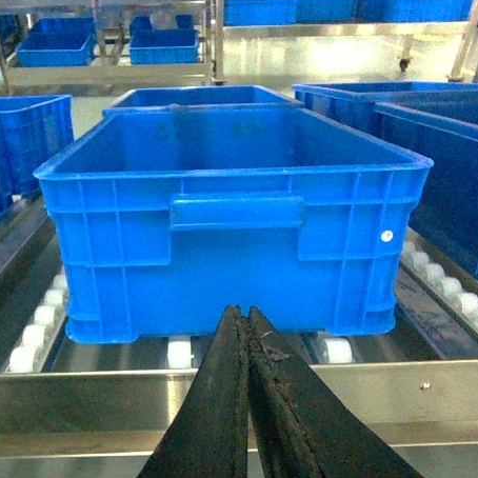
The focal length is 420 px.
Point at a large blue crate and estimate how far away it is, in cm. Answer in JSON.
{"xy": [235, 217], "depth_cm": 32.3}
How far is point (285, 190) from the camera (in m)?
0.327
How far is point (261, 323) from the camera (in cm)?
9.0
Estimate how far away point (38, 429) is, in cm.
35.1
